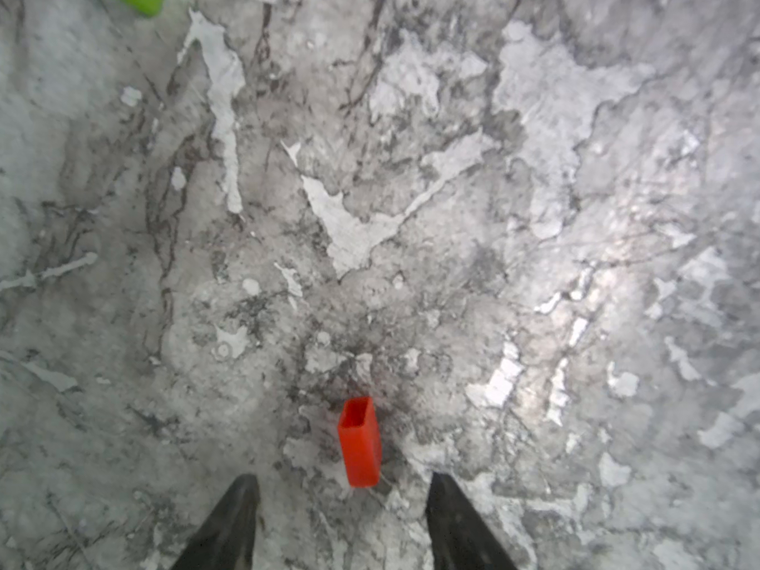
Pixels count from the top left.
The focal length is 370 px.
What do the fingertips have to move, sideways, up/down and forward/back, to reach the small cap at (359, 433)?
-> 6 millimetres to the right, 15 millimetres up and 4 millimetres forward.
